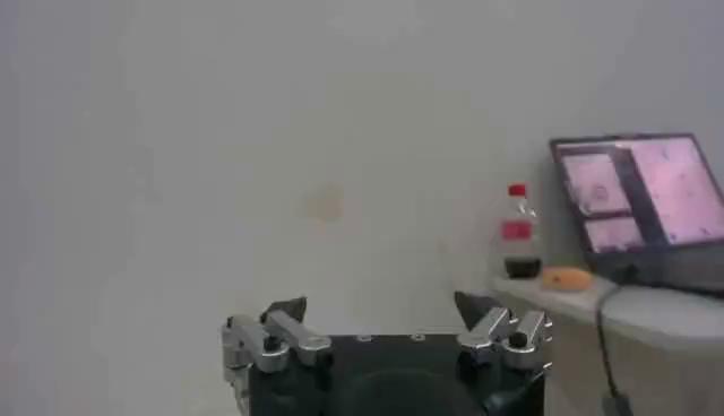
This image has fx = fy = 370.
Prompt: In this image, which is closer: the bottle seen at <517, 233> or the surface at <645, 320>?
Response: The surface at <645, 320> is closest.

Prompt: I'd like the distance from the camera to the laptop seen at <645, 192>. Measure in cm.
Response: Around 72.6 centimeters.

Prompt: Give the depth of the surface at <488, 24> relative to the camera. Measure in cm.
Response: It's 71.9 centimeters away.

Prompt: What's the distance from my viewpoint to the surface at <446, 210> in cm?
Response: Around 69.5 centimeters.

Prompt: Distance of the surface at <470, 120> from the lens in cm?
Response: Maybe 70.9 centimeters.

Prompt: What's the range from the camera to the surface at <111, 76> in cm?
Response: Roughly 56.8 centimeters from the viewpoint.

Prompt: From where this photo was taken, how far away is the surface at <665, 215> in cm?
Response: It's about 71.7 centimeters away.

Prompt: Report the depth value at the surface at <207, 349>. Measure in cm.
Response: Depth: 60.4 centimeters.

